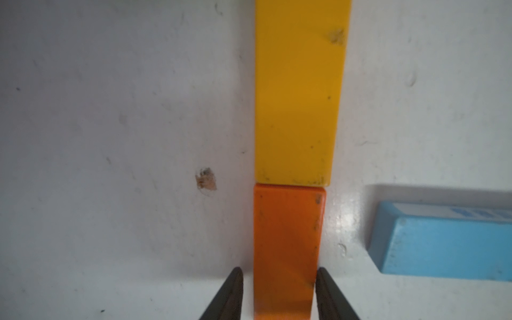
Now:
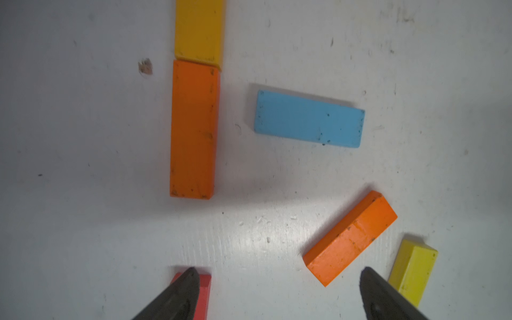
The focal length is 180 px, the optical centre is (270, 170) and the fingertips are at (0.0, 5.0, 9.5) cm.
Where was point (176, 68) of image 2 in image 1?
[260, 200]
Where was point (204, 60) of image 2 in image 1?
[306, 184]
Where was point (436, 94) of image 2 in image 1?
out of view
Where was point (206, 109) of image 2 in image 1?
[306, 254]
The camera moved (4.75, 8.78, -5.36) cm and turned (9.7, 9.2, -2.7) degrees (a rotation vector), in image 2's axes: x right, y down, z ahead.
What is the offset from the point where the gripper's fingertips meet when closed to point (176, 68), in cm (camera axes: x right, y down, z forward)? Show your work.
Match in image 1: (260, 200)
Lens distortion: small
With the camera's turn undone = (260, 200) rotated by (-9.7, -9.2, 2.7) degrees = (227, 232)
Parallax in y = 232 - 68 = 164 px
Pixels from centre = 232 - 170 = 62 px
Depth = (focal length · move down - pixels from centre · move ahead) / parallax = (180 · 8.78 - 62 · (-5.36)) / 164 = (1580.4 - (-332.32)) / 164 = 1912.72 / 164 = 11.7 cm
Right of the camera ≈ -6.2 cm
Down from the camera ≈ -6.3 cm
Offset = (right, down, depth) - fingertips = (-6.2, -6.3, 11.7) - (0.0, 5.0, 9.5) = (-6.2, -11.3, 2.2) cm
If I closed now, would that point be between the fingertips? no
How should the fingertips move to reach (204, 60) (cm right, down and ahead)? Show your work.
Match in image 1: (306, 184)
Lens distortion: small
With the camera's turn undone = (306, 184) rotated by (-9.7, -9.2, 2.7) degrees = (276, 216)
Parallax in y = 216 - 60 = 156 px
Pixels from centre = 216 - 170 = 46 px
Depth = (focal length · move down - pixels from centre · move ahead) / parallax = (180 · 8.78 - 46 · (-5.36)) / 156 = (1580.4 - (-246.56)) / 156 = 1826.96 / 156 = 11.7 cm
Right of the camera ≈ -4.4 cm
Down from the camera ≈ -6.8 cm
Offset = (right, down, depth) - fingertips = (-4.4, -6.8, 11.7) - (0.0, 5.0, 9.5) = (-4.4, -11.8, 2.2) cm
If I closed now, would that point be between the fingertips? no
